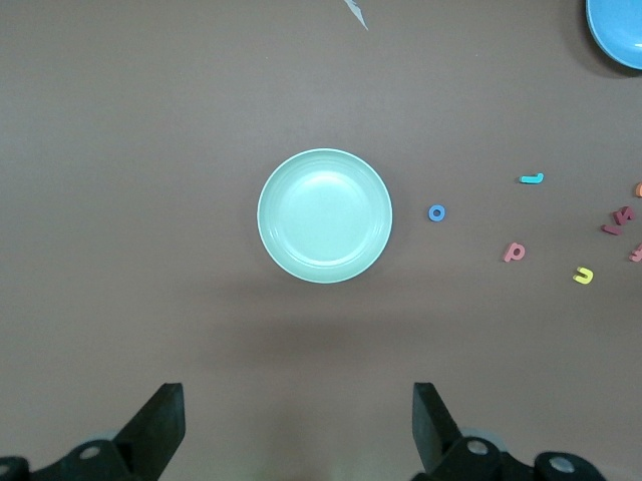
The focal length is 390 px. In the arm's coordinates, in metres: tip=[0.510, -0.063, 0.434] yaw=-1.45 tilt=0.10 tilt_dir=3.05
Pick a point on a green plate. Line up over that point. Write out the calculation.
Green plate: at (324, 215)
Going straight down, the gripper lands at: (323, 233)
Offset right in the picture ≈ 0.002 m
Offset up in the picture ≈ 0.026 m
Picture right, in the arm's axes = (cos(yaw), sin(yaw)) = (cos(-1.45), sin(-1.45)) = (0.121, -0.993)
Picture up, in the arm's axes = (-sin(yaw), cos(yaw)) = (0.993, 0.121)
Move = offset right * picture right + offset up * picture up = 0.002 * (0.121, -0.993) + 0.026 * (0.993, 0.121) = (0.026, 0.001) m
New position = tip + move = (0.510, -0.063) + (0.026, 0.001) = (0.536, -0.062) m
Distance to move = sqrt(0.026^2 + 0.001^2) = 0.026 m
Lined up to begin with (within 0.02 m)? 0.026 >= 0.02, so no
